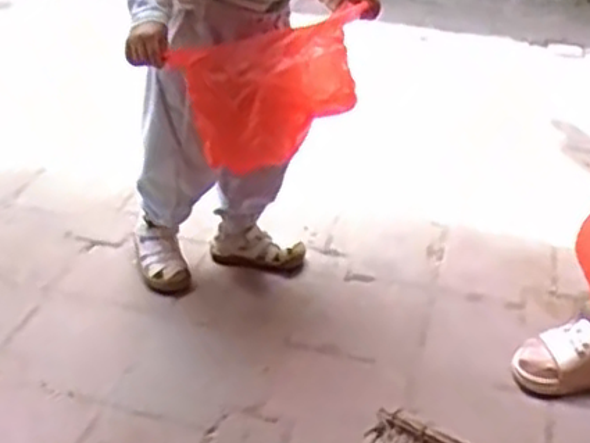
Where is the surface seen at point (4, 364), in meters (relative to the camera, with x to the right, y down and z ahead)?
(-0.434, 0.213, 1.330)

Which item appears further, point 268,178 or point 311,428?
point 268,178

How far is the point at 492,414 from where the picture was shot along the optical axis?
1297 millimetres

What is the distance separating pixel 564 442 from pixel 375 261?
19.90 inches

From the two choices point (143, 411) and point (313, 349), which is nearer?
point (143, 411)

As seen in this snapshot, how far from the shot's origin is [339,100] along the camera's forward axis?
1339mm

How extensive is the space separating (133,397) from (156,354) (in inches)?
3.53

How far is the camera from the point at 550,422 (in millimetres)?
1270

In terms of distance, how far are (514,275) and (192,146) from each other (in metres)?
0.634

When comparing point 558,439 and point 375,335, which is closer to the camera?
point 558,439

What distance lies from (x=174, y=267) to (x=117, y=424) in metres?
0.354

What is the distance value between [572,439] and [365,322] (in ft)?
1.246

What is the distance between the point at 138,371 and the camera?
1.309 metres

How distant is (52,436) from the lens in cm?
120.0

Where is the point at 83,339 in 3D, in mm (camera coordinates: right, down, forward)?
(-328, 183, 1377)

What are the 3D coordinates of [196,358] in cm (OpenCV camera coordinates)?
(-15.1, 21.1, 135.7)

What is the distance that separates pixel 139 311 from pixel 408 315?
45.3cm

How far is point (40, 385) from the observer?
128.6 cm

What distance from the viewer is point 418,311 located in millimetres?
1485

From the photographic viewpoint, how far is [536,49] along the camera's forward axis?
262.4 centimetres

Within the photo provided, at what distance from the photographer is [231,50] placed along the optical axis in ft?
4.092
